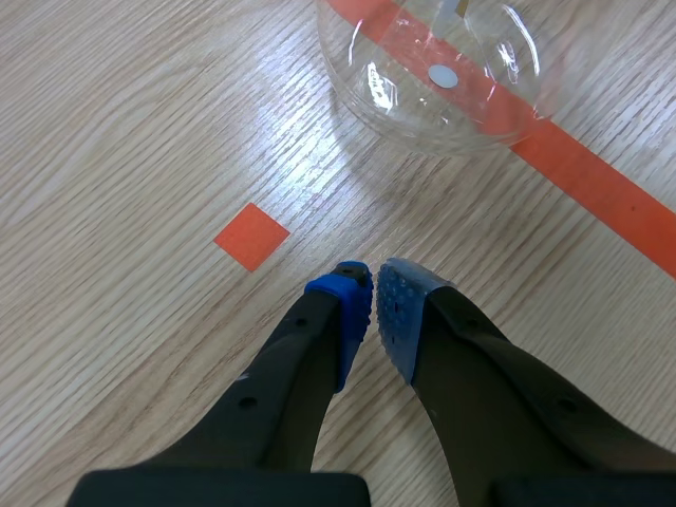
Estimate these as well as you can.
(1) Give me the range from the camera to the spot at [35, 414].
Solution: ~0.138 m.
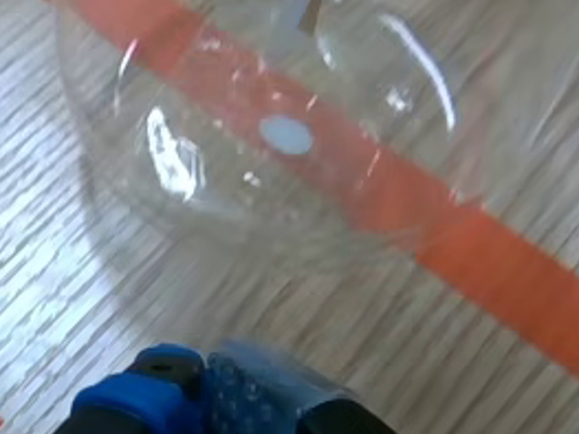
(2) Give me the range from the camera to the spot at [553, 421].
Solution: ~0.166 m.
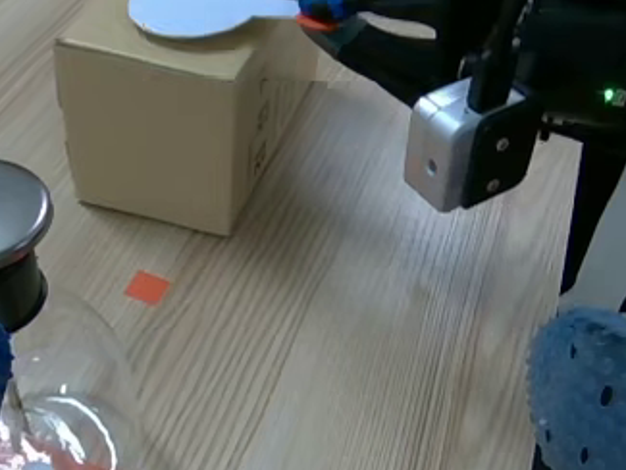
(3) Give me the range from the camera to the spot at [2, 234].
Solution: ~0.204 m.
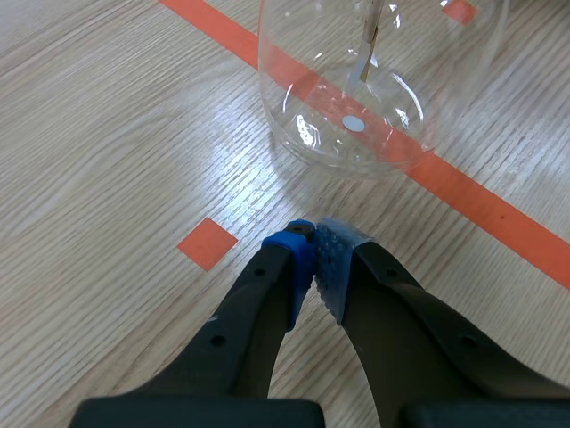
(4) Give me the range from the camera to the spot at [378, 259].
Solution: ~0.095 m.
